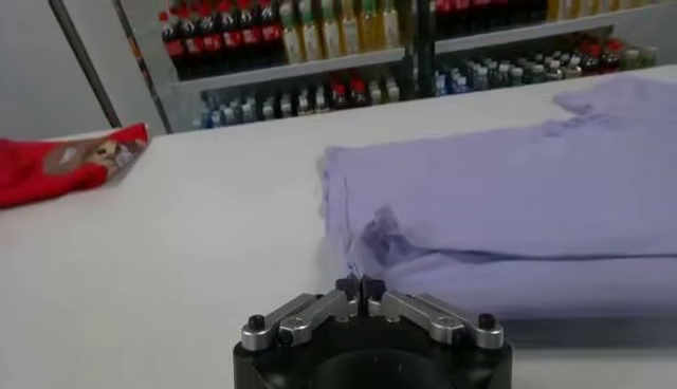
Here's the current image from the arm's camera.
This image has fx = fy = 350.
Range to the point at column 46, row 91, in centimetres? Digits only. 188.4
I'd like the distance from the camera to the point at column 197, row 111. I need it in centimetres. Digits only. 149.7
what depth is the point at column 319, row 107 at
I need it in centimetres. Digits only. 139.4
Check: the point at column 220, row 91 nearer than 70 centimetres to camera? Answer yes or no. No
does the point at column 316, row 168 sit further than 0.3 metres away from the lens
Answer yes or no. Yes
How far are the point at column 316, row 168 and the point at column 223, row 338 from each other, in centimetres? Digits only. 24.6
